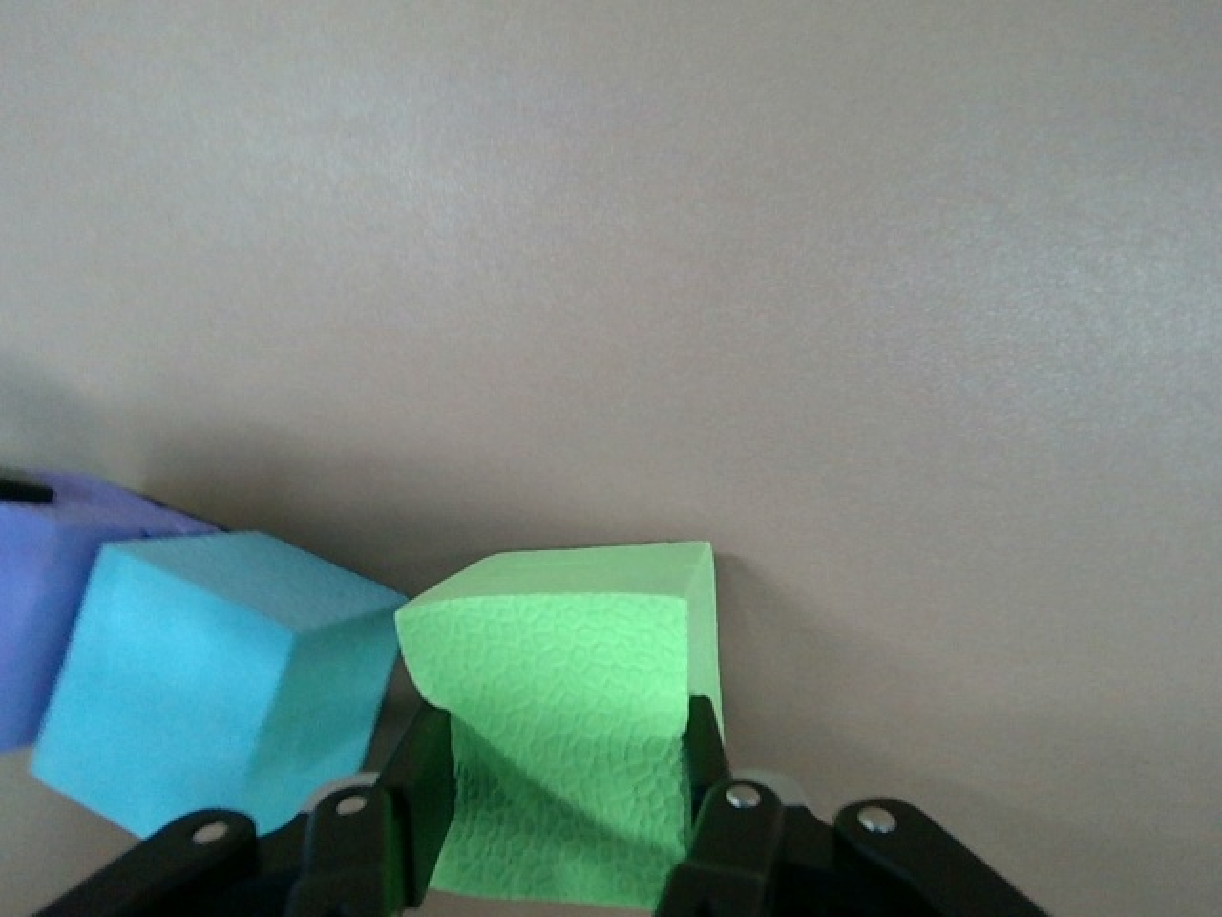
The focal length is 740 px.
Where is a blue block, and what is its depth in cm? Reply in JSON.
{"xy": [226, 669], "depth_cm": 17.0}
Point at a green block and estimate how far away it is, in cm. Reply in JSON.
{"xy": [566, 658], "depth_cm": 14.0}
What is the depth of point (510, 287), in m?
0.213
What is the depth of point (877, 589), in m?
0.192
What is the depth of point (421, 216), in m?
0.219
